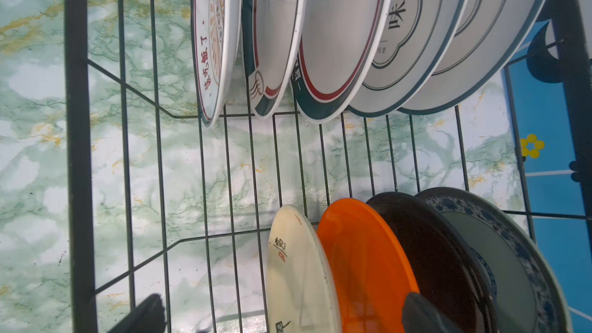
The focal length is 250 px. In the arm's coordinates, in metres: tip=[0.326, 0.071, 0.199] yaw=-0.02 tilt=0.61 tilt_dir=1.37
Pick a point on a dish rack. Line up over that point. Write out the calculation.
Dish rack: pixel (75, 142)
Spot straight below the gripper: (256, 239)
Error right in the image ≈ -0.100 m
Error up in the image ≈ 0.065 m
Image right, in the arm's axes = (cos(yaw), sin(yaw)) = (cos(-0.02), sin(-0.02)) = (1.000, -0.020)
Image up, in the arm's axes = (-sin(yaw), cos(yaw)) = (0.020, 1.000)
Move = error right · image right + error up · image up = -0.100 · (1.000, -0.020) + 0.065 · (0.020, 1.000) = (-0.099, 0.067) m
Goal = tip + move = (0.326, 0.071) + (-0.099, 0.067) = (0.227, 0.138) m
Length of the move = √((-0.099)² + 0.067²) = 0.120 m
Lined up before moving (within 0.02 m)? 0.120 ≥ 0.02, so no
